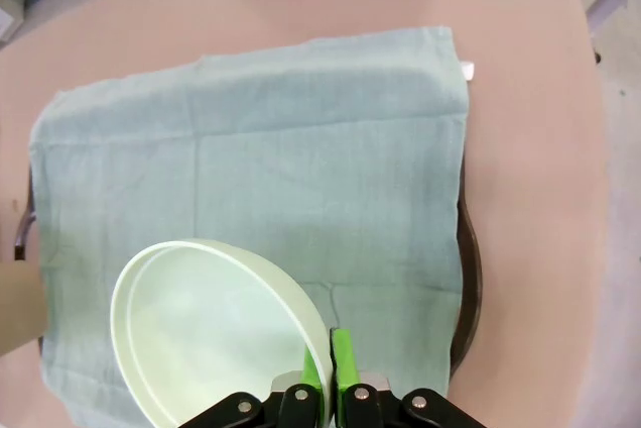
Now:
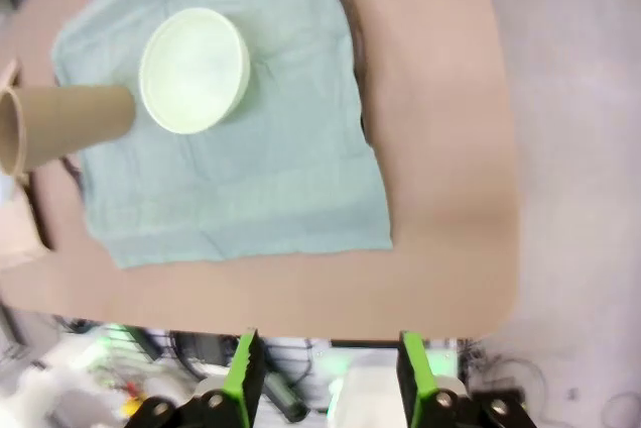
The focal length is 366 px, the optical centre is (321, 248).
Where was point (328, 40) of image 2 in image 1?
[422, 289]
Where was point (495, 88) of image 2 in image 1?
[575, 369]
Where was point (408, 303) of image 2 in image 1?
out of view
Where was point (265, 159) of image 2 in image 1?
hidden
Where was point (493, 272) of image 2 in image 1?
out of view
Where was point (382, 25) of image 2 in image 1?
[488, 282]
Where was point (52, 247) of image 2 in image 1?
out of view
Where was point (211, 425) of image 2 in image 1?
on the gripper
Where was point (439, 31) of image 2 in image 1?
[545, 302]
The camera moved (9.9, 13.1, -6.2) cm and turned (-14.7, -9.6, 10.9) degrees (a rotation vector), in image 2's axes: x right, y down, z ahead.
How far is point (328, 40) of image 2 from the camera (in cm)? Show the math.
Match in image 1: (422, 289)
Lens distortion: too large to triangulate
Estimated depth ~ 28.3 cm
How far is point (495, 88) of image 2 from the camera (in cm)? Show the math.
Match in image 1: (575, 369)
Lens distortion: too large to triangulate
Estimated depth ~ 26.5 cm
